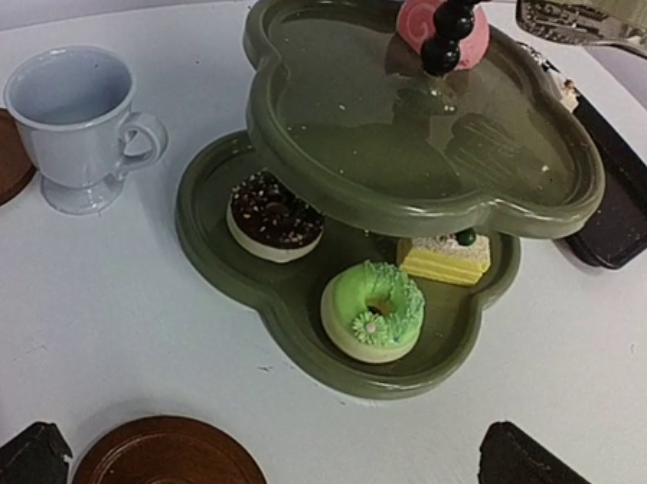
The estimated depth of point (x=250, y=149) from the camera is 0.385 m.
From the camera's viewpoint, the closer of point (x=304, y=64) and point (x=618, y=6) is point (x=618, y=6).
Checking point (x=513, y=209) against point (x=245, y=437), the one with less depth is point (x=513, y=209).
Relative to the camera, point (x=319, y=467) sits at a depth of 0.271 m.
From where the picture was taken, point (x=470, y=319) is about 0.346 m away.
